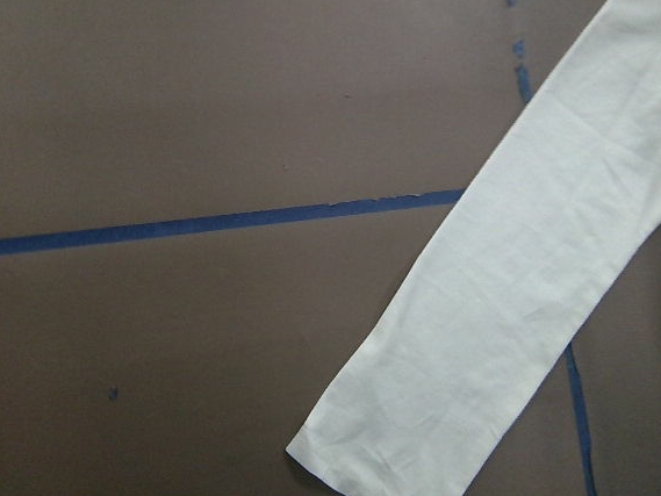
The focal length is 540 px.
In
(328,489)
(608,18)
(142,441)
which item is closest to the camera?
(142,441)

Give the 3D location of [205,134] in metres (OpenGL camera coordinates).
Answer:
(-0.083, 0.075, -0.357)

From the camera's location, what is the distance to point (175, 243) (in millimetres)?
346

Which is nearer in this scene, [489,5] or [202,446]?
[202,446]

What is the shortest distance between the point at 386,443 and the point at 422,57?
0.906 feet

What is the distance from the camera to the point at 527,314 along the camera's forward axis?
15.69 inches

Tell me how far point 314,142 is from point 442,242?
0.115 m

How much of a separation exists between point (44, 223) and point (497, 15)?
0.358 meters

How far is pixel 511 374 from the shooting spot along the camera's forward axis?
15.38 inches

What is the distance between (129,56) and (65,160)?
0.263ft

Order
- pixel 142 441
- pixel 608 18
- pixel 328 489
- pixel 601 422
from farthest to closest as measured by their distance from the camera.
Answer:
pixel 608 18
pixel 601 422
pixel 328 489
pixel 142 441

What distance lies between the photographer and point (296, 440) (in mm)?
349

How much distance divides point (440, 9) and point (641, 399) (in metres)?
0.334

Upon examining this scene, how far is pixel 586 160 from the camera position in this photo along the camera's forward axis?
0.423m

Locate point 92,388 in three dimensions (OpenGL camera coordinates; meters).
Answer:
(-0.145, -0.086, -0.326)

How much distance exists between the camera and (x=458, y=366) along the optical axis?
1.252ft

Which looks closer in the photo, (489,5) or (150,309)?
(150,309)

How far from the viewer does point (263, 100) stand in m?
0.369

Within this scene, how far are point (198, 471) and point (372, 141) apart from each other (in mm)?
248

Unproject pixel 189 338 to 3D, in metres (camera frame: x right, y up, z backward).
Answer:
(-0.090, -0.058, -0.342)

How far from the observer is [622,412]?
41.1 centimetres

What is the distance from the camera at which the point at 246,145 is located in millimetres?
363

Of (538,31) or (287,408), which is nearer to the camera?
(287,408)
